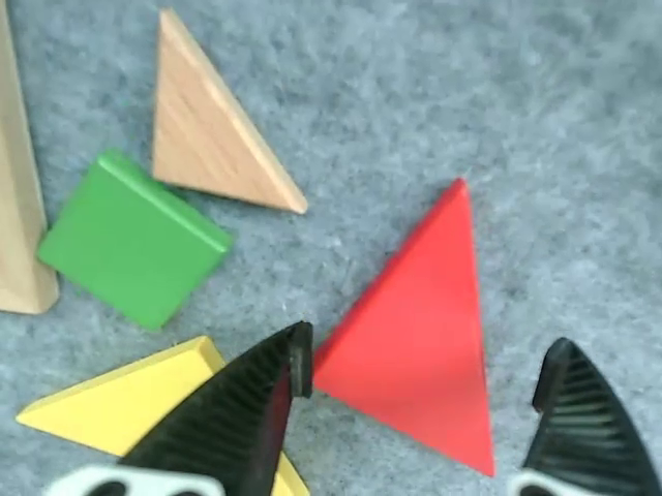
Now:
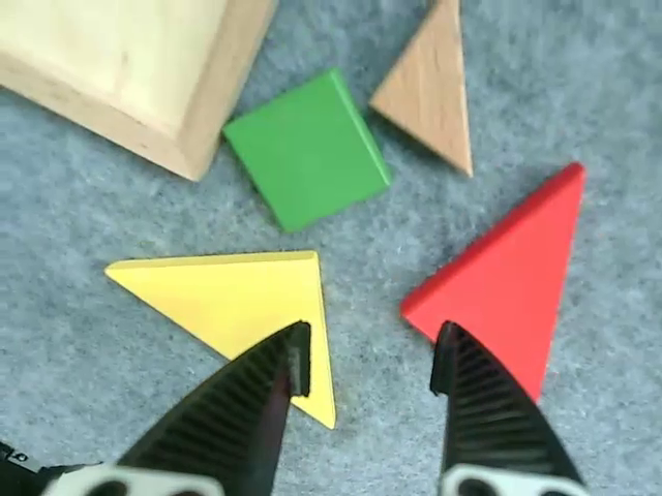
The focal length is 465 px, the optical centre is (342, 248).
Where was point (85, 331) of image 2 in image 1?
[46, 473]
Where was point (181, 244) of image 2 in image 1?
[78, 368]
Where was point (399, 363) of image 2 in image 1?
[352, 422]
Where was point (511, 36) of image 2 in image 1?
[276, 42]
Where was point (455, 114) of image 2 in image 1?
[244, 153]
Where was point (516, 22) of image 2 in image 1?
[271, 24]
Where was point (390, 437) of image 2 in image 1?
out of view
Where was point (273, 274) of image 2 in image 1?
[161, 377]
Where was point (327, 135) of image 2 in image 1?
[131, 223]
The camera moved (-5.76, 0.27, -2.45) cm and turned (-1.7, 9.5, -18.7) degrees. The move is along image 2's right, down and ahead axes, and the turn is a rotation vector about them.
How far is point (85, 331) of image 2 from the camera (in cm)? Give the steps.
Same point in image 1: (46, 473)
Lens distortion: small
Without the rotation = (46, 473) rotated by (1.7, -9.5, 18.7) degrees = (-137, 354)
Disparity in x = -137 − 85 = -222 px
Pixels from centre = -137 − 342 = -479 px
Depth = (focal length × move right − pixels from centre × move ahead) / disparity = (465 × (-5.76) − (-479) × (-2.45)) / (-222) = (-2678.4 − 1173.55) / (-222) = -3851.95 / (-222) = 17.4 cm
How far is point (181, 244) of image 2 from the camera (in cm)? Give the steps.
Same point in image 1: (78, 368)
Lens distortion: small
Without the rotation = (78, 368) rotated by (1.7, -9.5, 18.7) degrees = (-60, 253)
Disparity in x = -60 − 181 = -241 px
Pixels from centre = -60 − 342 = -402 px
Depth = (focal length × move right − pixels from centre × move ahead) / disparity = (465 × (-5.76) − (-402) × (-2.45)) / (-241) = (-2678.4 − 984.9) / (-241) = -3663.3 / (-241) = 15.2 cm
